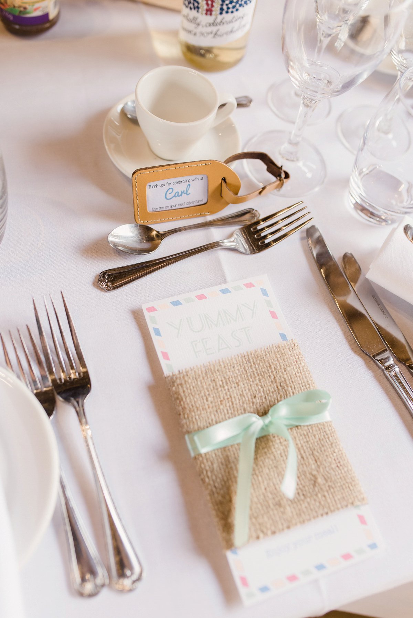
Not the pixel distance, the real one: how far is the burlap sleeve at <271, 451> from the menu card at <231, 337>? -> 8.9 cm
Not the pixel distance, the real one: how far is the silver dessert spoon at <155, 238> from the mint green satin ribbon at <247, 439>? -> 17.8 cm
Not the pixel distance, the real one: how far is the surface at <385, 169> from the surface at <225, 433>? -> 29.8 cm
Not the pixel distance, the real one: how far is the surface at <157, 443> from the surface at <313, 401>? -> 10.5 cm
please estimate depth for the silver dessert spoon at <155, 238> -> 46.7 cm
